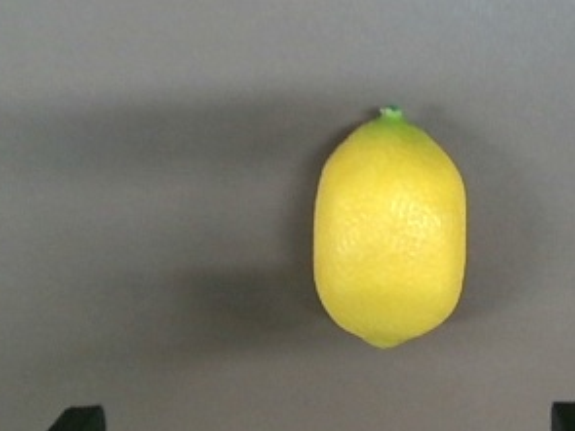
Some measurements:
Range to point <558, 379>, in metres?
0.330
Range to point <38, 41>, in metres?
0.329
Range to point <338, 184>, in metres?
0.277
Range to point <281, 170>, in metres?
0.326
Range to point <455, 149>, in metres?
0.312
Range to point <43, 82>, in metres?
0.334
